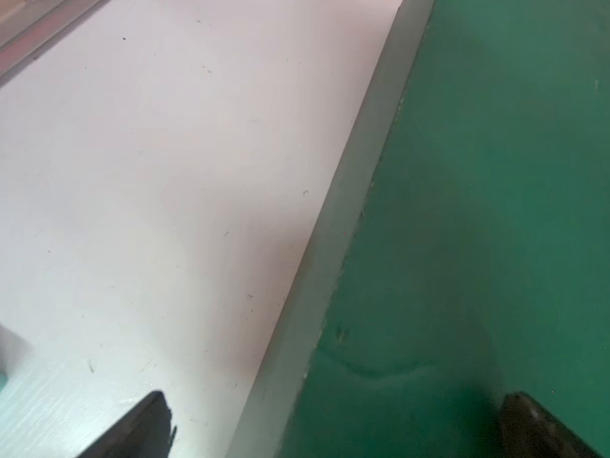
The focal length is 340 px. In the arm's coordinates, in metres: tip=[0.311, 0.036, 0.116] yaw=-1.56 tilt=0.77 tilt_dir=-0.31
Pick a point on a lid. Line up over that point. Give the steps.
Lid: at (577, 237)
Where the gripper would land: (331, 410)
Gap right in the picture ≈ 0.081 m
Gap up in the picture ≈ 0.048 m
Picture right, in the arm's axes = (cos(yaw), sin(yaw)) = (cos(-1.56), sin(-1.56)) = (0.011, -1.000)
Picture up, in the arm's axes = (-sin(yaw), cos(yaw)) = (1.000, 0.011)
Move = gap right × picture right + gap up × picture up = 0.081 × (0.011, -1.000) + 0.048 × (1.000, 0.011) = (0.049, -0.080) m
Target = tip + move = (0.311, 0.036) + (0.049, -0.080) = (0.360, -0.044) m
Distance to move = √(0.049² + (-0.080)²) = 0.094 m
Lined up before moving (within 0.02 m)? 0.094 ≥ 0.02, so no
